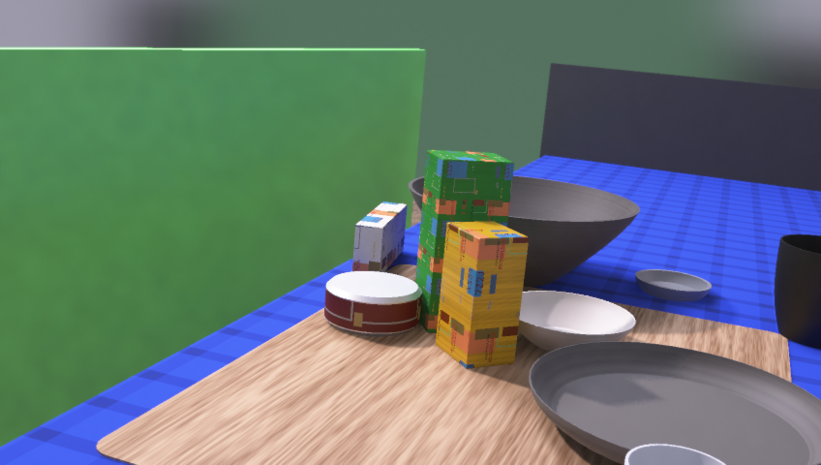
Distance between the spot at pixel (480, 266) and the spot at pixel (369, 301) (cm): 11.2 cm
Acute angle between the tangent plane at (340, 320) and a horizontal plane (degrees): 89 deg
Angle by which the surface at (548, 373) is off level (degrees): 45 deg
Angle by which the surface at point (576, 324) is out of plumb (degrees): 53 deg
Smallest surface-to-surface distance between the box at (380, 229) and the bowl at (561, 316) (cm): 16.6 cm
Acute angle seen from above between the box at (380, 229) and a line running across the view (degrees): 79 deg
